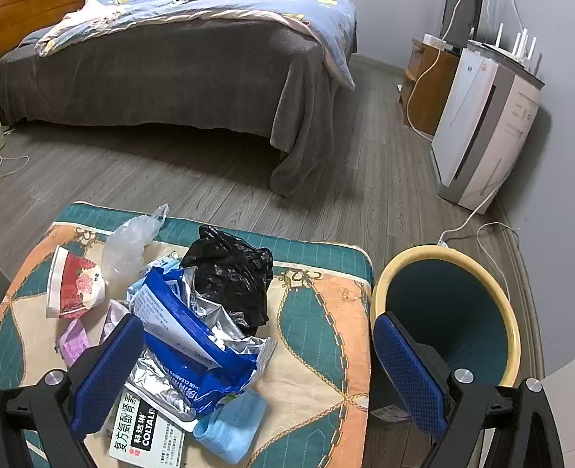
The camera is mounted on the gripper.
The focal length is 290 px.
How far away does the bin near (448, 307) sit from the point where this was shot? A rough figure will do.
Relative to the camera, the bin near (448, 307) sits at a depth of 425 millimetres.
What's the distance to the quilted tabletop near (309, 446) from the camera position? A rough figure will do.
The camera sees the quilted tabletop near (309, 446) at a depth of 216 millimetres.
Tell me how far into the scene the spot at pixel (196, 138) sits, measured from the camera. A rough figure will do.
The camera is separated from the spot at pixel (196, 138) by 998 millimetres.
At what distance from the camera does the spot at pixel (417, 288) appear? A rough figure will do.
The estimated depth of the spot at pixel (417, 288) from the camera is 421 millimetres.
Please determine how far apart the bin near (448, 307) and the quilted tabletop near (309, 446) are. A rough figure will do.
The bin near (448, 307) and the quilted tabletop near (309, 446) sit about 338 millimetres from each other.
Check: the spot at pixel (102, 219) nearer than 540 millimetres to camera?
yes
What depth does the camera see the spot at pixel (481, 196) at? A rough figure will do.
Measured from the camera, the spot at pixel (481, 196) is 885 millimetres away.
